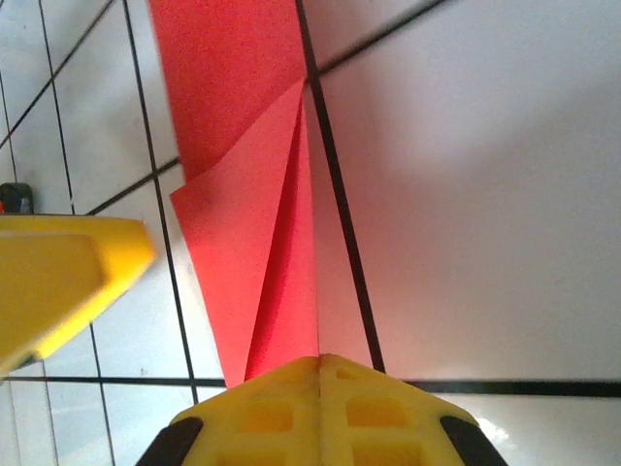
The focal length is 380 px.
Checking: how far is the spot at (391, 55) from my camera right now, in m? 0.108m.
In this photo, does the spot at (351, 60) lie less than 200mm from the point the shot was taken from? Yes.
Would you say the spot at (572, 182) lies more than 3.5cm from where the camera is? Yes.
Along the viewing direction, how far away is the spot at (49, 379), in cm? 29.2cm.
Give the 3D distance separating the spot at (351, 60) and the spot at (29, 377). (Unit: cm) 36.7cm.
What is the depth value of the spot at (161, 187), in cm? 18.3cm.
